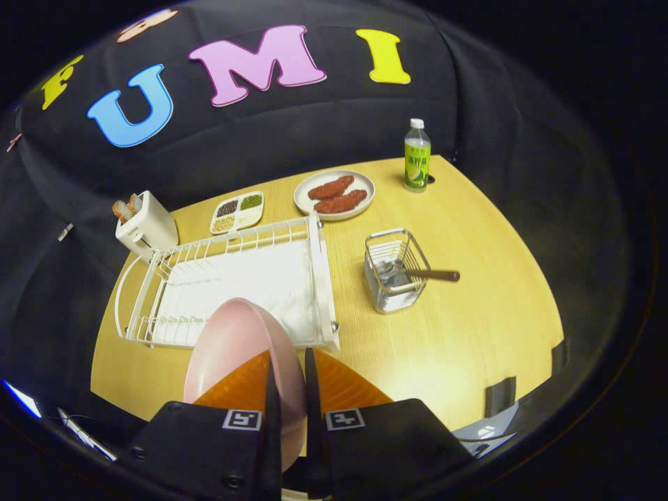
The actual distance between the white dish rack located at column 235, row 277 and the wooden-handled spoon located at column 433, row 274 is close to 0.370m.
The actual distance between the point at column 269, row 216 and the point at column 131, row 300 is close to 0.480m.
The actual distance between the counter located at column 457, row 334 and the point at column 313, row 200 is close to 0.473m.
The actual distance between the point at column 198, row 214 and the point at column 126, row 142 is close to 0.412m.
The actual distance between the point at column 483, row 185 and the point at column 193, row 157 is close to 1.160m.
